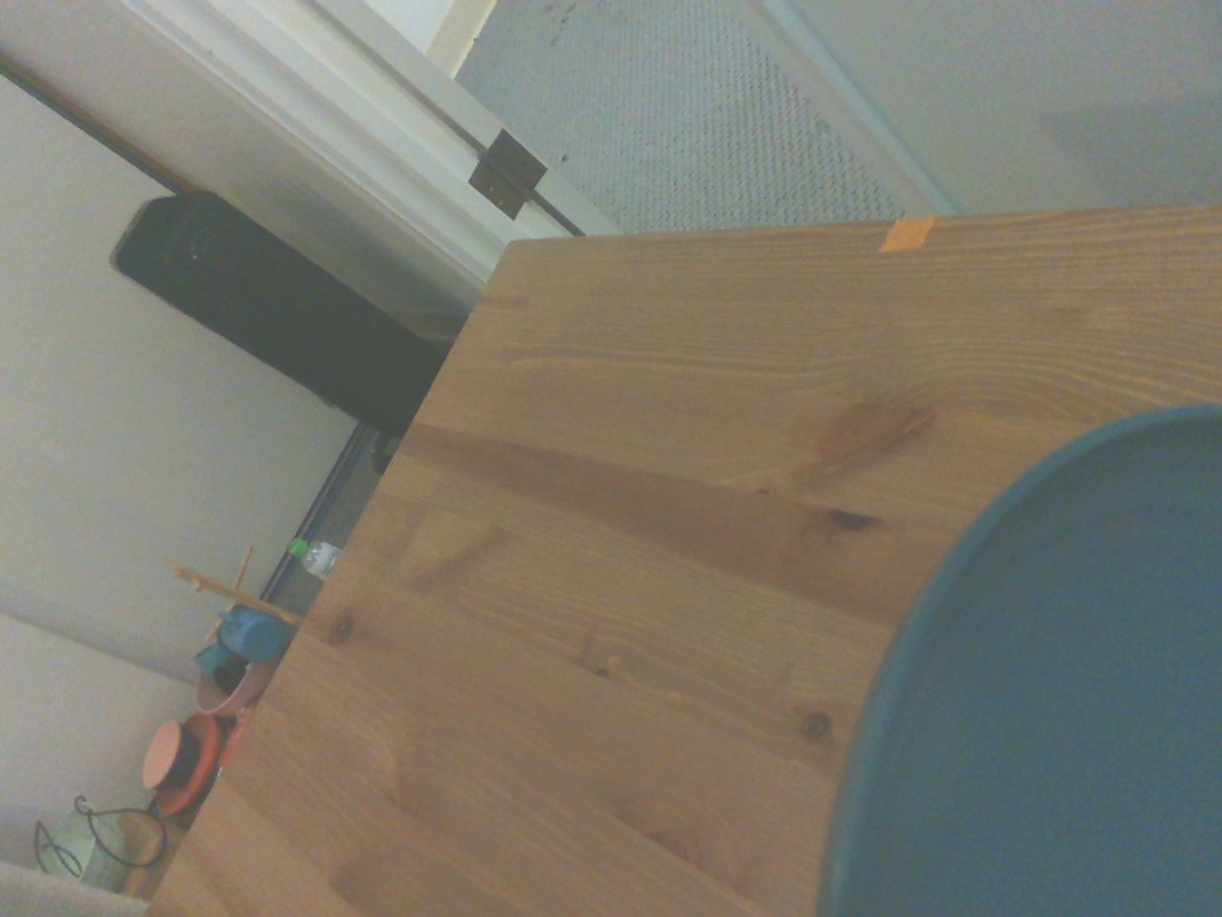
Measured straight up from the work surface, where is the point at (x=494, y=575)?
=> It's 0.0 in up.
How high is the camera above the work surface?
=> The camera is at 12.5 in.
